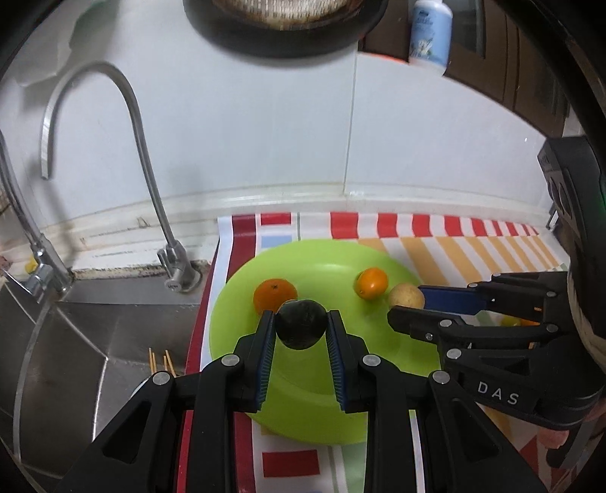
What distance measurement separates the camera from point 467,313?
127 mm

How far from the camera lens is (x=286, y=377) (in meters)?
0.17

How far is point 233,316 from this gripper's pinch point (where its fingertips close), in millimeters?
99

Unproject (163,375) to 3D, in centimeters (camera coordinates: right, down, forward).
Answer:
(-4.9, 4.2, 6.5)

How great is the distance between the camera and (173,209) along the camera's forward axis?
11.68 inches

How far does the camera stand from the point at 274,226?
1.042 ft

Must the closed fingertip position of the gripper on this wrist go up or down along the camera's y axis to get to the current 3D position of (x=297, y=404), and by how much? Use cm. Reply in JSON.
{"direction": "down", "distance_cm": 7.7}

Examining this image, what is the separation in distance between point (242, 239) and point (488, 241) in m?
0.43

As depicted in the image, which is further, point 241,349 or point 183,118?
point 183,118

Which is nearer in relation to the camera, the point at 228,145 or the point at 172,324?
the point at 172,324

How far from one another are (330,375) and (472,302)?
0.13 metres

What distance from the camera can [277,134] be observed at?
0.26 m

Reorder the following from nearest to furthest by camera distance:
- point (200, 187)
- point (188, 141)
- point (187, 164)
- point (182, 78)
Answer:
point (182, 78) < point (188, 141) < point (187, 164) < point (200, 187)

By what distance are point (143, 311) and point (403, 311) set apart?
286mm

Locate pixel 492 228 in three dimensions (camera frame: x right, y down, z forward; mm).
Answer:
(396, -61, 357)

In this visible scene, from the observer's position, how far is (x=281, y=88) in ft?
0.71

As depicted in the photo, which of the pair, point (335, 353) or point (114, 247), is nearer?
point (335, 353)

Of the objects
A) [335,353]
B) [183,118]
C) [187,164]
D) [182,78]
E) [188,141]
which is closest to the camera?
[335,353]

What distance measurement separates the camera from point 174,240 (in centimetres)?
23.4

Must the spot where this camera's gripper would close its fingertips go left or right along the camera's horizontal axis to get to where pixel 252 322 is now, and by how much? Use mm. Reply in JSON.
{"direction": "left", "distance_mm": 44}

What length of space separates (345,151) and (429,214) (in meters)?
0.18

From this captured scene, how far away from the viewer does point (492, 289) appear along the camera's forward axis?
0.11 m

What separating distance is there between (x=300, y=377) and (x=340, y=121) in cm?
28.6

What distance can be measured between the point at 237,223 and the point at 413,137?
28.0 cm

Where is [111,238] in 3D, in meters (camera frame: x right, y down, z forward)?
(-0.320, -0.033, 0.297)

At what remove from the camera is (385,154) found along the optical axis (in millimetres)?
290

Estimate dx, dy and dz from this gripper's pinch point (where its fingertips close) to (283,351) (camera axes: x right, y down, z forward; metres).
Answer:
(-0.015, 0.047, 0.062)
